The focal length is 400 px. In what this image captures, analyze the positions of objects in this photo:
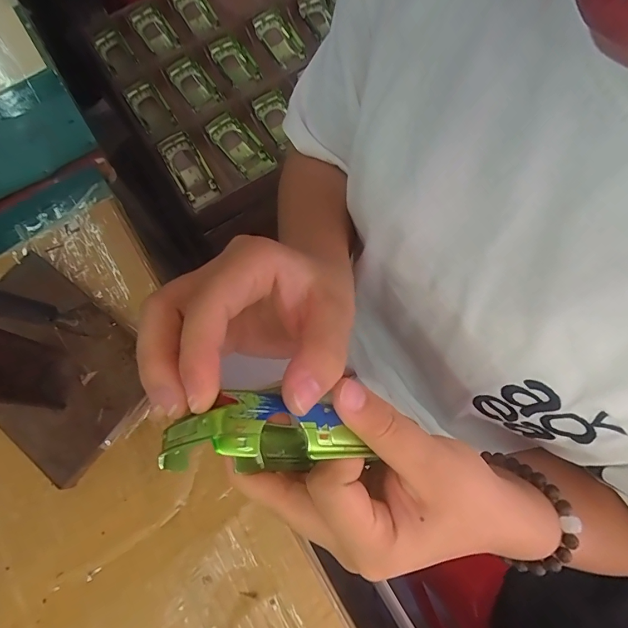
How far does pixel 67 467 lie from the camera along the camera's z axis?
0.263 meters

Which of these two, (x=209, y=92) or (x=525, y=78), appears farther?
(x=209, y=92)

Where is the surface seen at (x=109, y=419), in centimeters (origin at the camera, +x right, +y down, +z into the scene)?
(-13.7, 7.1, 26.9)

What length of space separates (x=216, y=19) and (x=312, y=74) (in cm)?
52.5

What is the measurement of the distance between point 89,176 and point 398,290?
0.277 meters

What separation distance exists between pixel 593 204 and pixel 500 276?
0.052 meters

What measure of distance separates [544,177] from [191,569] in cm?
29.0

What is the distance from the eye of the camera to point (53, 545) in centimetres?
25.2

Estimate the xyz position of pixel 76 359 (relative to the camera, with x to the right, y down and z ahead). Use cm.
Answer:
(-16.3, 3.1, 27.6)

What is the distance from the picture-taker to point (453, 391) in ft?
0.855

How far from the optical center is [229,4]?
72.4 centimetres

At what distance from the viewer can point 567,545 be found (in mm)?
216

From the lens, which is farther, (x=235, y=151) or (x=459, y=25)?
(x=235, y=151)

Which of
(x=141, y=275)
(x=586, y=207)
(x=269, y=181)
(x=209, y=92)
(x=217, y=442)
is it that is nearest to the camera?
(x=217, y=442)

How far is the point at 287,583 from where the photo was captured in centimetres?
24.2

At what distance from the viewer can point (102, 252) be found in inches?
12.41

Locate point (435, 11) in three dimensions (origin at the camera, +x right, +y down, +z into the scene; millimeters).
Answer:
(61, -152, 202)

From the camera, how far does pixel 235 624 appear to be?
0.770ft

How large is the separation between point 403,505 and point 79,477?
214 millimetres

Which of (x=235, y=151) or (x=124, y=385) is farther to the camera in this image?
(x=235, y=151)

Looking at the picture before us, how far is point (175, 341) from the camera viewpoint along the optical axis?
15.4 cm

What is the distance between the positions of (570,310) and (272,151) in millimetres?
519

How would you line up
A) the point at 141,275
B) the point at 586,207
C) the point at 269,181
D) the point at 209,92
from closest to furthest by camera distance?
the point at 586,207 < the point at 141,275 < the point at 269,181 < the point at 209,92
